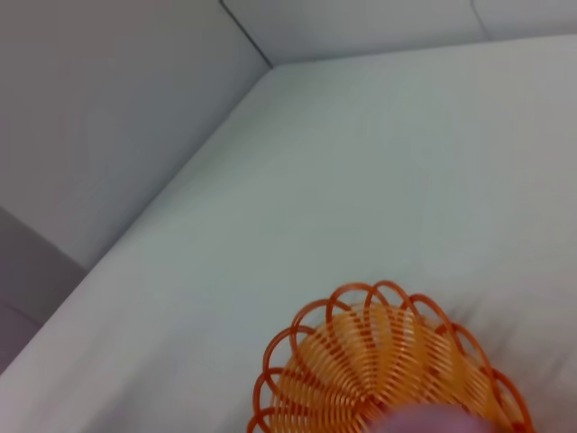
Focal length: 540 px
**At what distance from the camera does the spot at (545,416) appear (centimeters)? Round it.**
26 cm.

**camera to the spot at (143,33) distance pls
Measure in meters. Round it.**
0.77 m.

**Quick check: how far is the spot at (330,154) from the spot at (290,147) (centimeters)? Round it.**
8 cm.

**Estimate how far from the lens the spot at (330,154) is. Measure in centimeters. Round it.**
55 cm.

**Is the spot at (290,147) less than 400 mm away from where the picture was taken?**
No.

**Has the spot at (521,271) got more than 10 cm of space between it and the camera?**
Yes.

